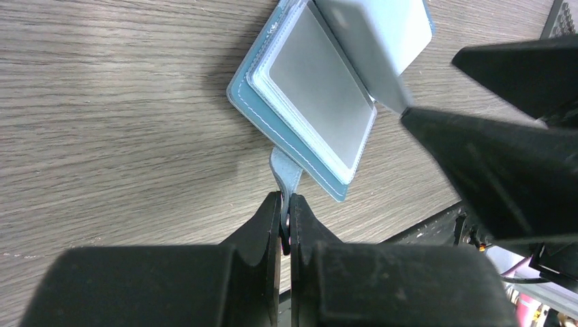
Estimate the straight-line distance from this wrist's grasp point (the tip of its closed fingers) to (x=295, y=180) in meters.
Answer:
0.014

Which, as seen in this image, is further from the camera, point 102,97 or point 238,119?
point 238,119

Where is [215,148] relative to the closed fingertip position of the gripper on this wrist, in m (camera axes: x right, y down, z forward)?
(-0.036, -0.027, 0.006)

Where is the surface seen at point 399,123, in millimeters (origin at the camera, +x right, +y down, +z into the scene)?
(94, -35, 251)

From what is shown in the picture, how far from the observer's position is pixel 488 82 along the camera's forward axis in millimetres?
177

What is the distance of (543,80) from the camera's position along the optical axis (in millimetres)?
156

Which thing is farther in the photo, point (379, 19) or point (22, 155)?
point (379, 19)

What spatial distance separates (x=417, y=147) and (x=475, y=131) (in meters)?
0.157

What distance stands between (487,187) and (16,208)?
20.5 cm

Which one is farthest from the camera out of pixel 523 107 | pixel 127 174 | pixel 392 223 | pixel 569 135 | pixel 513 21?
pixel 513 21

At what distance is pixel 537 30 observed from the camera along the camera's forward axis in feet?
1.260

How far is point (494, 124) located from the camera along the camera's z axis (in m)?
0.126

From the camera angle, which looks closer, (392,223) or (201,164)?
(201,164)

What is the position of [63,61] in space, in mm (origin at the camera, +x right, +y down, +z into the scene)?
(-85, -38, 109)

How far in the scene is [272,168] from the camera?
152mm

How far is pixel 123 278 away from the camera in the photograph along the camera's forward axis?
0.032 m

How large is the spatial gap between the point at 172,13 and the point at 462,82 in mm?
287

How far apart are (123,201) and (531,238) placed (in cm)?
18.5

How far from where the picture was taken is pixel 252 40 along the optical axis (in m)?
0.152

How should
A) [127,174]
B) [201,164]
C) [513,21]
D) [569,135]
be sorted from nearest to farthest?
[569,135]
[127,174]
[201,164]
[513,21]

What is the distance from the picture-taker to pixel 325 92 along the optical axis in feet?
0.546

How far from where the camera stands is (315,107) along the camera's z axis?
160mm

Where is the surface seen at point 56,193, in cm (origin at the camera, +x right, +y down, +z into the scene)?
(-9.5, 1.2, 11.9)

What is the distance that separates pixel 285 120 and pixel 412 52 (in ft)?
0.395

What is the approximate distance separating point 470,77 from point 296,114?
11.7cm

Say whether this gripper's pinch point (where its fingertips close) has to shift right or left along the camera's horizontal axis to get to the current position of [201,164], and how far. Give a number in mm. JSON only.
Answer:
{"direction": "left", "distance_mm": 42}

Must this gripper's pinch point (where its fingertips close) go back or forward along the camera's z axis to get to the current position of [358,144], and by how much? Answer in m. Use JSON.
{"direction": "forward", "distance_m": 0.044}
